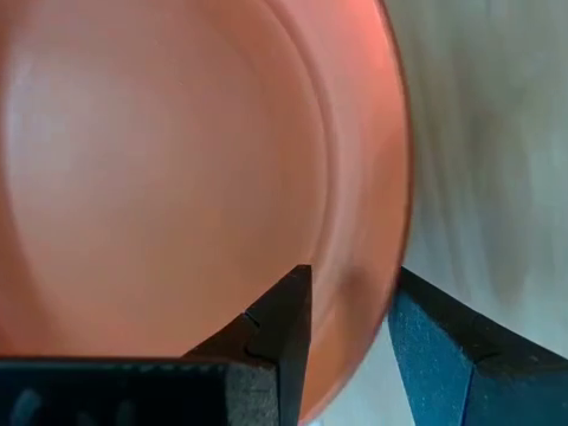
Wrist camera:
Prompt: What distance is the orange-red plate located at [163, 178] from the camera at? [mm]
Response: 136 millimetres

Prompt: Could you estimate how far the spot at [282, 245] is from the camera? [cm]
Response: 12.2 centimetres

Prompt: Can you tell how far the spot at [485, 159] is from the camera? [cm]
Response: 10.1 centimetres

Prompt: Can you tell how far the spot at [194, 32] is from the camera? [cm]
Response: 12.3 centimetres

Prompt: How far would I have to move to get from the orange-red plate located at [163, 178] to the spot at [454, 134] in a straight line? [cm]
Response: 9.5 centimetres

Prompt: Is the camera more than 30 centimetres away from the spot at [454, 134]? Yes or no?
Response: no

